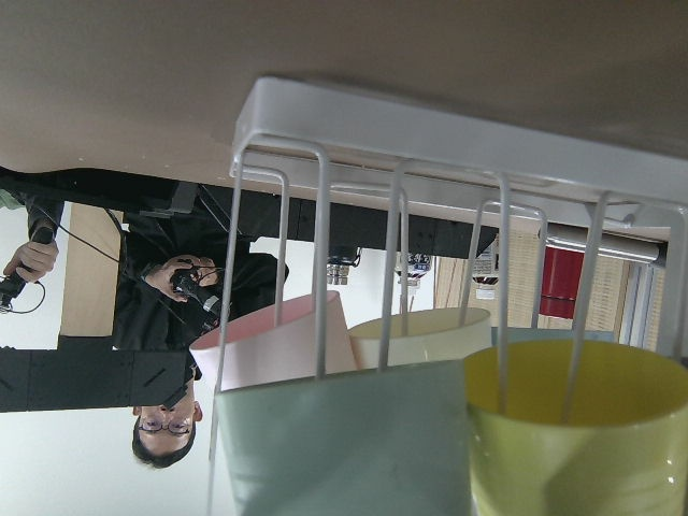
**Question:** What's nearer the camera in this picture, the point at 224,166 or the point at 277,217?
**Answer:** It looks like the point at 224,166 is nearer.

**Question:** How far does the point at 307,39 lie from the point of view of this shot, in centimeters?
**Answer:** Somewhere near 10.4 cm.

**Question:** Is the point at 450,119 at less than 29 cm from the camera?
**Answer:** Yes

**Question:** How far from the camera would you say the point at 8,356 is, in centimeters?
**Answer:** Depth: 95.6 cm.

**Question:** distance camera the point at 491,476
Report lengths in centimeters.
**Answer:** 15.3 cm.

